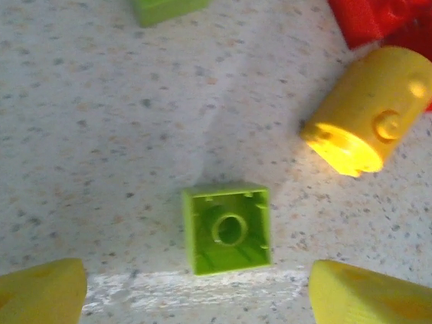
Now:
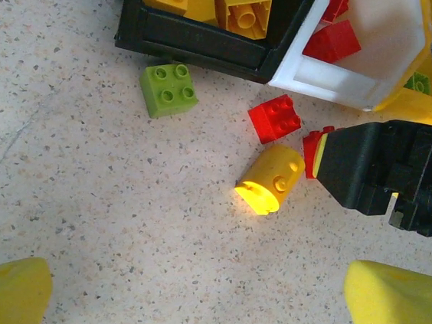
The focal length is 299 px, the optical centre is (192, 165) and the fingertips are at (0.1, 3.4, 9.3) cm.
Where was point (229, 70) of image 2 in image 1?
out of view
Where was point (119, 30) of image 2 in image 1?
out of view
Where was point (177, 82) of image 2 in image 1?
out of view
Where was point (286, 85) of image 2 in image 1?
out of view
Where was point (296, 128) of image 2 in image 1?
[428, 7]
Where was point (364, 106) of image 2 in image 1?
out of view
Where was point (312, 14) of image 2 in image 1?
out of view
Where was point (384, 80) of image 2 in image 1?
out of view
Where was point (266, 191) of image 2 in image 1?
[358, 140]
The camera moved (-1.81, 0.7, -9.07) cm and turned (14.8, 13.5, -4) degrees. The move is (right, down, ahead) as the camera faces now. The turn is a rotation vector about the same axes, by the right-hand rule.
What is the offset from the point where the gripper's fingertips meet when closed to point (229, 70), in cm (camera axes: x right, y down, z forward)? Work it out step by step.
In image 1: out of view, so can't triangulate
Estimated depth: about 22.0 cm
Right of the camera = (x - centre x) * depth / focal length = (229 - 192) * 22.0 / 299 = 2.7 cm
Down from the camera = (y - centre y) * depth / focal length = (70 - 165) * 22.0 / 299 = -7.0 cm
Offset = (right, down, depth) - fingertips = (2.7, -7.0, 22.0) - (0.1, 3.4, 9.3) = (2.6, -10.4, 12.7) cm
Between the fingers? no
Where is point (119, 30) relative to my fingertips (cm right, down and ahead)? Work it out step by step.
In image 1: out of view, so can't triangulate
Estimated depth: about 18.2 cm
Right of the camera = (x - centre x) * depth / focal length = (119 - 192) * 18.2 / 299 = -4.4 cm
Down from the camera = (y - centre y) * depth / focal length = (30 - 165) * 18.2 / 299 = -8.2 cm
Offset = (right, down, depth) - fingertips = (-4.4, -8.2, 18.2) - (0.1, 3.4, 9.3) = (-4.5, -11.6, 8.9) cm
Between the fingers? no
